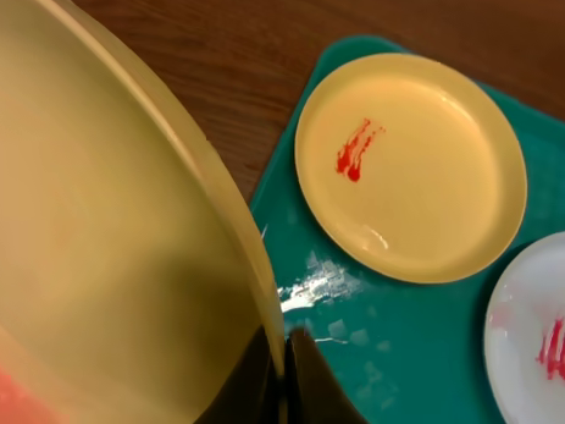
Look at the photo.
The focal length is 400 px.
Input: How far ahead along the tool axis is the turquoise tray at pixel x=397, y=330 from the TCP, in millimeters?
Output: Approximately 148 millimeters
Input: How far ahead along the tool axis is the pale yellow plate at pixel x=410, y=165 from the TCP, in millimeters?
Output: Approximately 233 millimeters
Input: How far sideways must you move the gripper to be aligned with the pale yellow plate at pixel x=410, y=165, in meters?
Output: 0.103 meters right
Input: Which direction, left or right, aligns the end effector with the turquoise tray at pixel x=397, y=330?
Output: Right
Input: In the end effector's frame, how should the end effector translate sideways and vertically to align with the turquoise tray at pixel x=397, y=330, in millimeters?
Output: 82 millimeters right; 129 millimeters down
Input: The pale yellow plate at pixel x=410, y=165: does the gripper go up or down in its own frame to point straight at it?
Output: Down
